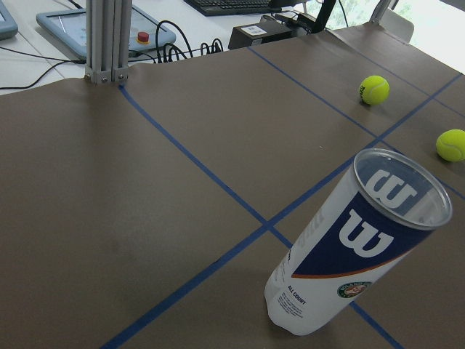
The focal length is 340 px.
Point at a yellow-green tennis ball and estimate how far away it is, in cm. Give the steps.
Pixel: (373, 90)
Endpoints: (374, 75), (374, 104)
Span in pixels = 104 − 75 = 29 px
Physical span ≈ 6.6 cm
Depth = focal length × physical span ÷ span in pixels = 340 × 6.6 ÷ 29 = 77.4 cm
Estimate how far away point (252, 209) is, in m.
0.48
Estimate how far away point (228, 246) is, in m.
0.42
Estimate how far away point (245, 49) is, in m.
0.85
